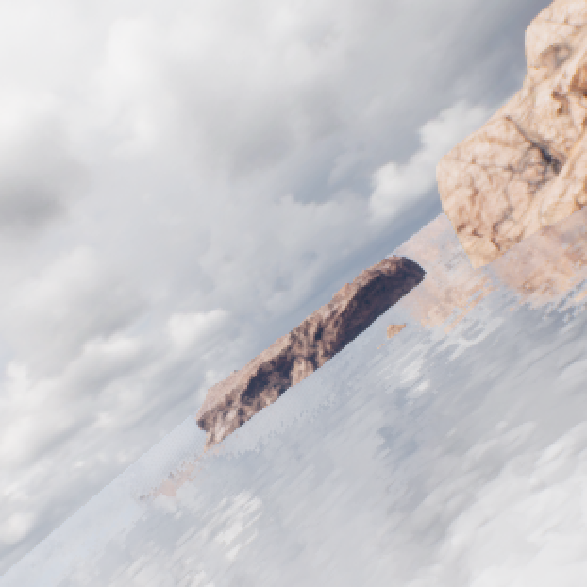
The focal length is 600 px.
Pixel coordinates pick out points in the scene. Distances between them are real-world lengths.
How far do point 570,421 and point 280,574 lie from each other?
3751cm

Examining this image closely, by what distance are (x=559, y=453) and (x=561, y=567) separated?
1449 cm

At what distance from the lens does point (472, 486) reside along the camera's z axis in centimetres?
5721

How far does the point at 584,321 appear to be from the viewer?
7548 cm

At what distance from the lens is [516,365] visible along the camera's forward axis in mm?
78050

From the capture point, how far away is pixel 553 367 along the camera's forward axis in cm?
6944

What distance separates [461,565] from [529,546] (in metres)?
6.06

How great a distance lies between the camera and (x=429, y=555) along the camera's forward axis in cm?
5107

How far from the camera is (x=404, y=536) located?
57.2 meters

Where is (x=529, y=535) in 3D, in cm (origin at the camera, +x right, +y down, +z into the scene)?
(1776, 1846, 4450)

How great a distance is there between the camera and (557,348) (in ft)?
242

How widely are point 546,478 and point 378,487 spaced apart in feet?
87.1

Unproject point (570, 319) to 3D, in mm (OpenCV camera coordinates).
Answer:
(35454, 3962, 79075)

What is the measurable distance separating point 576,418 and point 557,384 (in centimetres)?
956

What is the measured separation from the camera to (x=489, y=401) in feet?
240

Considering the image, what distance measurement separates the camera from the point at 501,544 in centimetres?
4576

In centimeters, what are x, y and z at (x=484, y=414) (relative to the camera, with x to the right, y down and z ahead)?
(2235, 1465, 7086)
